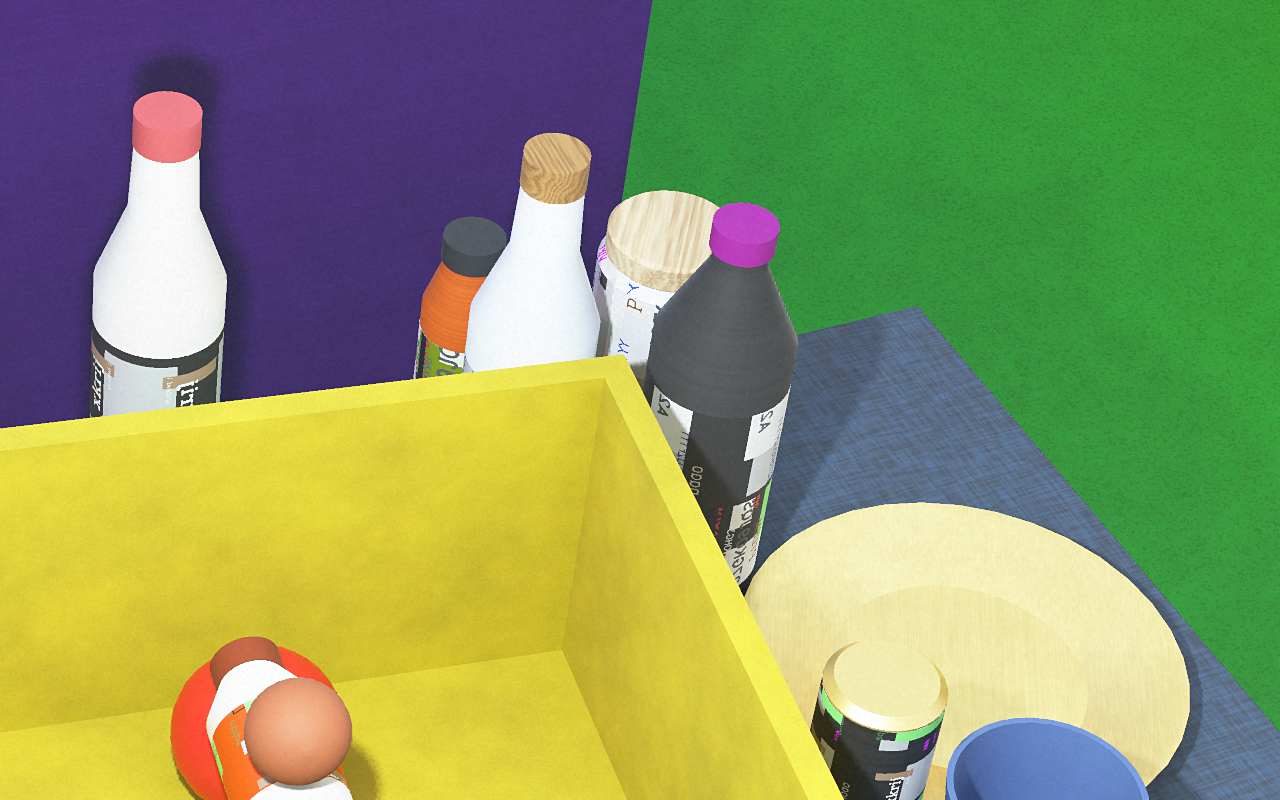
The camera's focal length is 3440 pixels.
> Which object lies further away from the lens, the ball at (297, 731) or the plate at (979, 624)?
plate
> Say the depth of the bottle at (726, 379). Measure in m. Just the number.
1.54
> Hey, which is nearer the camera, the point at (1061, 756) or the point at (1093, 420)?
point at (1061, 756)
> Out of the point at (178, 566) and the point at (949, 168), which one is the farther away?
point at (949, 168)
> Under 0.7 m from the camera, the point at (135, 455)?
No
